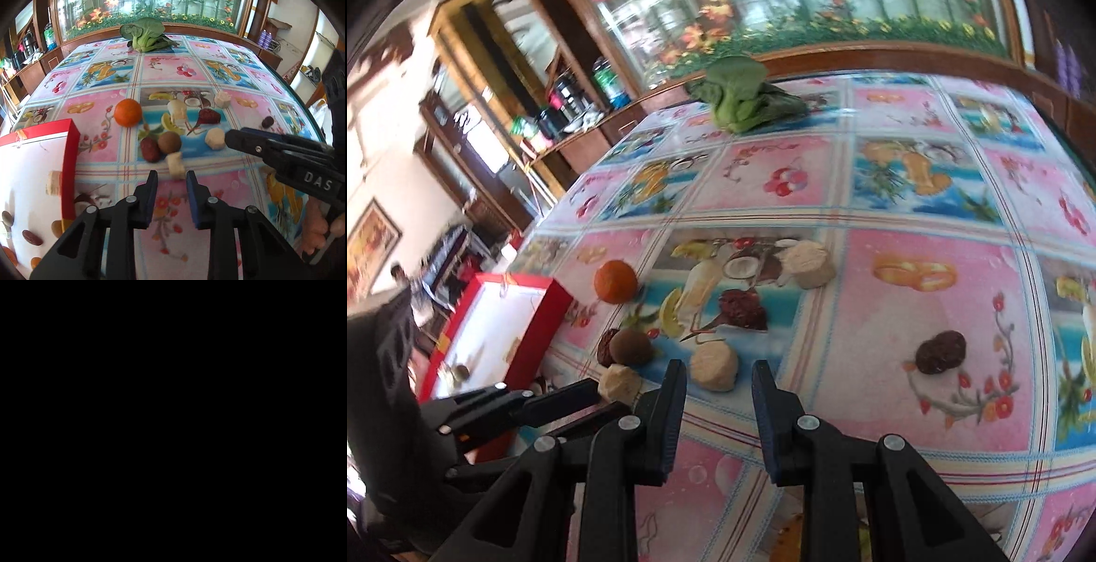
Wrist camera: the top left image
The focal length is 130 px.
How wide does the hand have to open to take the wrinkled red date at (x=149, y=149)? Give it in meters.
0.02 m
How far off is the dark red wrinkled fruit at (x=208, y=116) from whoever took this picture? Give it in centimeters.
16 cm
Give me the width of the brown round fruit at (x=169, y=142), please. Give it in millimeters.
23 mm
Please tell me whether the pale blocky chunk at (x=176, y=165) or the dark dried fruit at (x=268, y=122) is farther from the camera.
The dark dried fruit
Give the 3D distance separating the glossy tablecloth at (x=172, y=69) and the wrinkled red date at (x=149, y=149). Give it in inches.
8 in
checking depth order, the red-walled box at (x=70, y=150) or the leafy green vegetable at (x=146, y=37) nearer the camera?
The red-walled box
